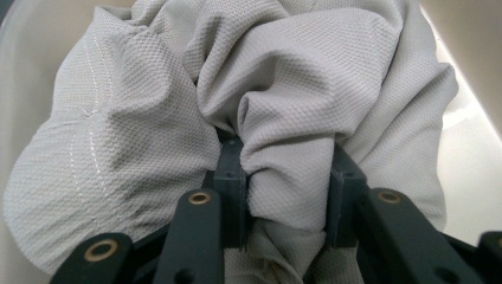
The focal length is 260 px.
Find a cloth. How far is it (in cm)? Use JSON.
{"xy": [302, 73], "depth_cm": 7.4}
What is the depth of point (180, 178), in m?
0.086
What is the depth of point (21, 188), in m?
0.071
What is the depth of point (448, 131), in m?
0.123
